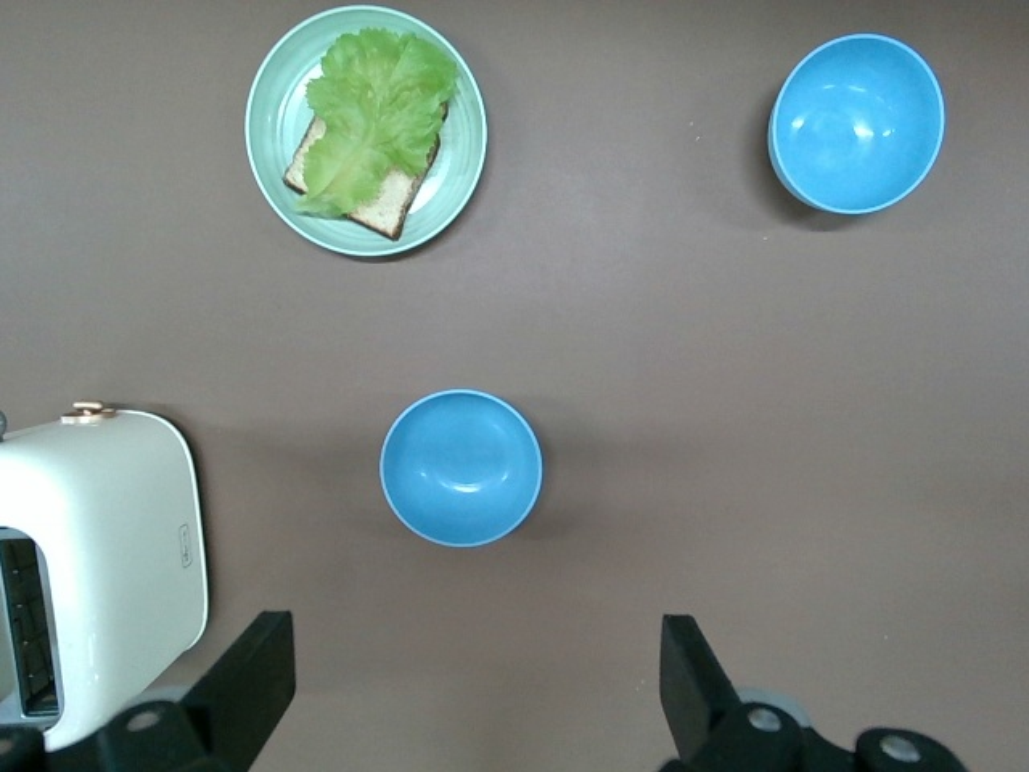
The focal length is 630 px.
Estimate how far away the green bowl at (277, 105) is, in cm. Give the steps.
True size ≈ 19.9 cm
Edges: (278, 43), (453, 218)
Apparent size = √((453 − 278)² + (218 − 43)²) = 247 px
Depth = focal length × true size ÷ apparent size = 630 × 19.9 ÷ 247 = 50.8 cm
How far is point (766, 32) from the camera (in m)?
0.52
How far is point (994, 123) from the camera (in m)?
0.53
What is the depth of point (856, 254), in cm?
54.3
